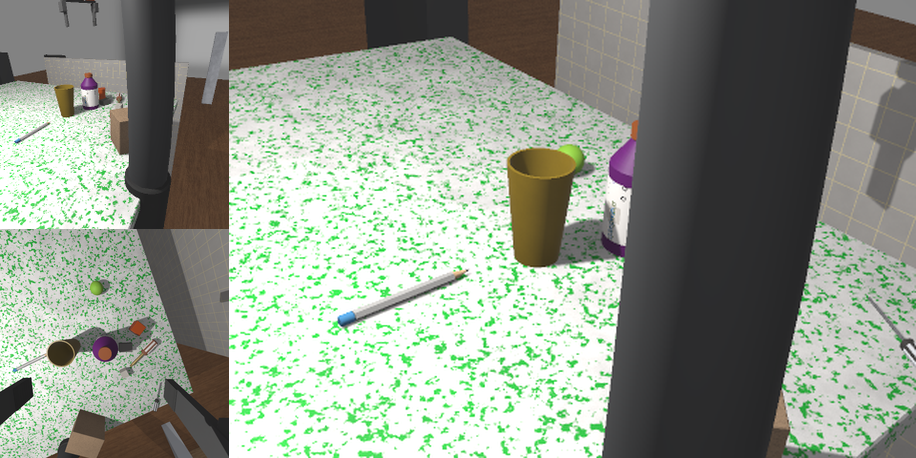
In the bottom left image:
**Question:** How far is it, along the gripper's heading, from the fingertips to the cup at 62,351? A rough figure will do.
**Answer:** Approx. 26 centimeters

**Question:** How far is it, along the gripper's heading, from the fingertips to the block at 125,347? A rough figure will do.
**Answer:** Approx. 29 centimeters

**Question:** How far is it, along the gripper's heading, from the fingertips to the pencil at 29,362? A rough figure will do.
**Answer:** Approx. 28 centimeters

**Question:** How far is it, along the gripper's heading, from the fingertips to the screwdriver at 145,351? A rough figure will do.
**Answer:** Approx. 28 centimeters

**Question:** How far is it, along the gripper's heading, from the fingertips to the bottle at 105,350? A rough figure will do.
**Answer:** Approx. 16 centimeters

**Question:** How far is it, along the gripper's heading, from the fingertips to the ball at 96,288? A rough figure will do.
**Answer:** Approx. 26 centimeters

